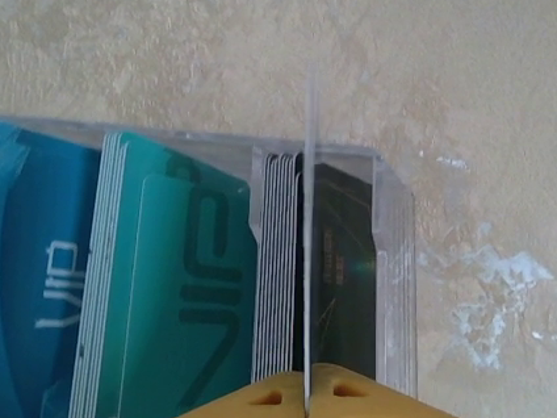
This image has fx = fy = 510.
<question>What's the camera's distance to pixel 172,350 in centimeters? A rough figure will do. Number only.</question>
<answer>13</answer>
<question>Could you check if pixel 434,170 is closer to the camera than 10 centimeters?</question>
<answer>No.</answer>
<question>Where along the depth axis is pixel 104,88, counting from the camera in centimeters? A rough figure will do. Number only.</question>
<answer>20</answer>
